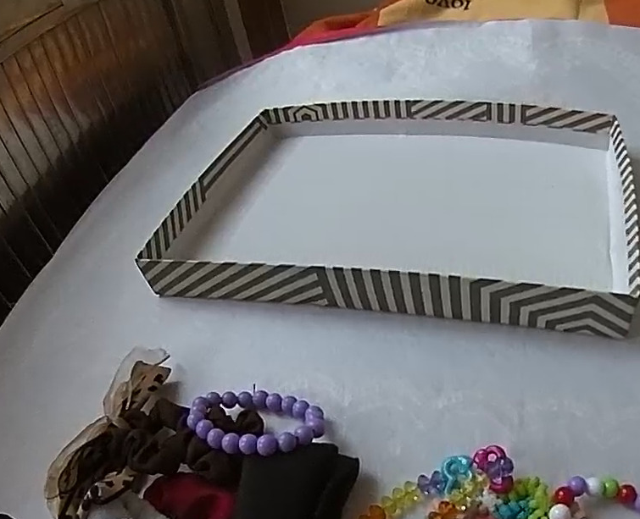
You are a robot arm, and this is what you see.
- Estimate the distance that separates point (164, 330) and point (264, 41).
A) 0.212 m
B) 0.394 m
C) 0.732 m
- C
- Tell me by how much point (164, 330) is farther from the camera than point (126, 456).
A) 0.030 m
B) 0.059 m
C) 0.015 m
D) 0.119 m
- D
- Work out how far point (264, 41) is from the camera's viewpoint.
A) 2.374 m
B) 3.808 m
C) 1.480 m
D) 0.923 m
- D
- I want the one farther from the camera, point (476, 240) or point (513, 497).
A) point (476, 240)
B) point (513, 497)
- A
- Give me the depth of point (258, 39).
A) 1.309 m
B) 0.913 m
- B
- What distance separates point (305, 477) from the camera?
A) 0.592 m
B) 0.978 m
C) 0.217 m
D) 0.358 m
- C
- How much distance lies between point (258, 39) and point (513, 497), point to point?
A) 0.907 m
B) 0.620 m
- A
